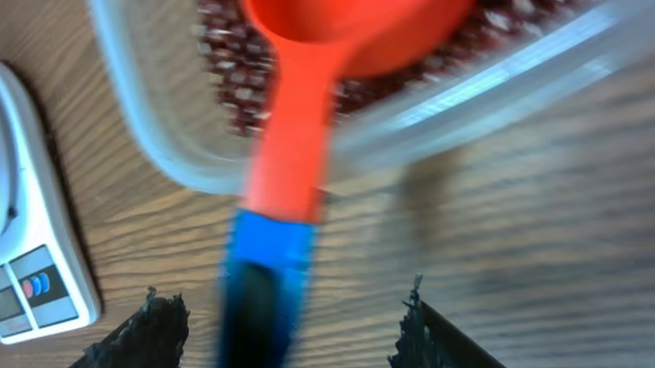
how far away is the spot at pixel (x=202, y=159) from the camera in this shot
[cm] I'd say 12.6 cm.
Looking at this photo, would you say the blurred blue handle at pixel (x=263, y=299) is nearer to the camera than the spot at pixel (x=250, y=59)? Yep.
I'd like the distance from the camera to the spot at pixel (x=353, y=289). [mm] Looks like 186 mm.
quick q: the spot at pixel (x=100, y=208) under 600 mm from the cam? Yep.
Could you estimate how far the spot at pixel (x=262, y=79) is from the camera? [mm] It's about 144 mm away.
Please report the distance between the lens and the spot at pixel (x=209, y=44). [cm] 15.0 cm or so.
